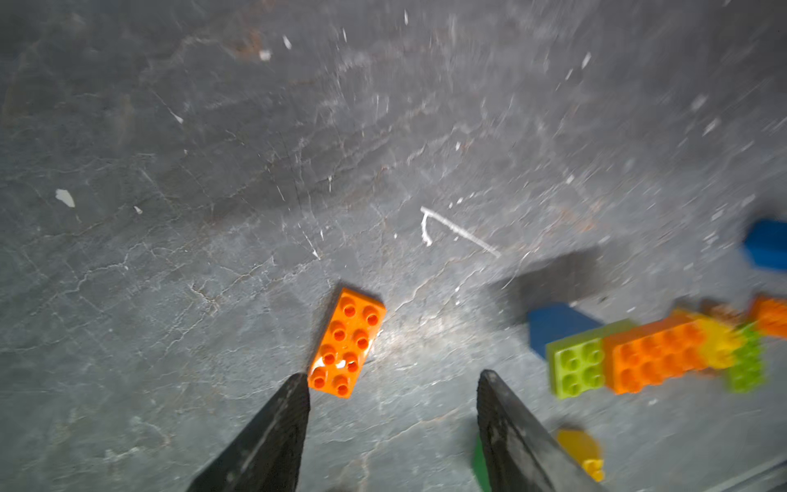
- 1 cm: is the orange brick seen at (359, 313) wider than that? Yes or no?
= Yes.
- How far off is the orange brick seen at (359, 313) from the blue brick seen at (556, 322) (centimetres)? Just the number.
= 14.4
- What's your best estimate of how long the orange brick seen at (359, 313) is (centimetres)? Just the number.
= 6.5
